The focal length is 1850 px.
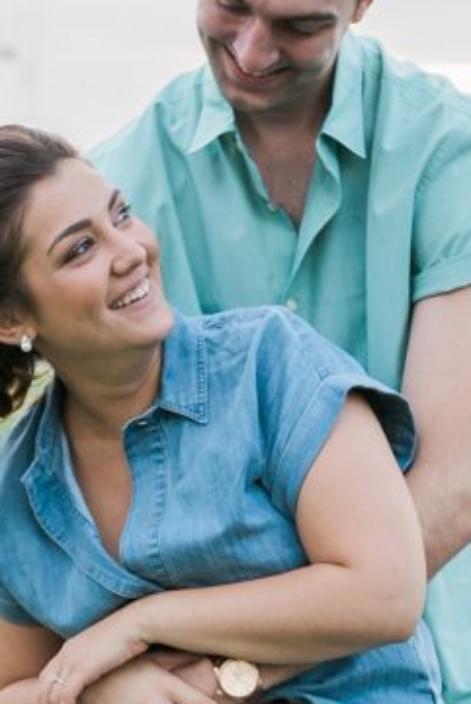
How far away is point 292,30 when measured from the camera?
2.54m

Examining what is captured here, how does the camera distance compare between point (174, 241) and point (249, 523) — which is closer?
point (249, 523)

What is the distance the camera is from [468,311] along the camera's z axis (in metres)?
2.58

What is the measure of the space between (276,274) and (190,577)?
1.81 ft

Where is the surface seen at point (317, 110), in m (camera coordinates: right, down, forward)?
(0.12, -0.36, 2.74)

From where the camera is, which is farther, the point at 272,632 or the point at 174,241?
the point at 174,241

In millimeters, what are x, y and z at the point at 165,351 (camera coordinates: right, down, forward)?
(-92, -1, 2428)

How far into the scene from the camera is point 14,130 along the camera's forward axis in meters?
2.43

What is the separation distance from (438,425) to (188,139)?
0.62m

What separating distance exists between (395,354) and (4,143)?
0.64m

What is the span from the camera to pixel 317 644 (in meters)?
2.29

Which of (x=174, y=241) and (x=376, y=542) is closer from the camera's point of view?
(x=376, y=542)

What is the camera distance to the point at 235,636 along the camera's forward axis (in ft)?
7.58

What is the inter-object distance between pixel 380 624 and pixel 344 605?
53 mm

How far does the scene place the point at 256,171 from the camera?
9.03 feet

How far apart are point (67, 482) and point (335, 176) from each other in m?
0.59

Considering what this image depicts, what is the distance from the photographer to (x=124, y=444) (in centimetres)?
245

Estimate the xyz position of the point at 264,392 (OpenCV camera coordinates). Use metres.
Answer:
(0.04, 0.05, 2.37)

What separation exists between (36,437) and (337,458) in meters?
0.47

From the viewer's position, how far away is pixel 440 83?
275 centimetres

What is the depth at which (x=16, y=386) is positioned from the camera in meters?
2.67
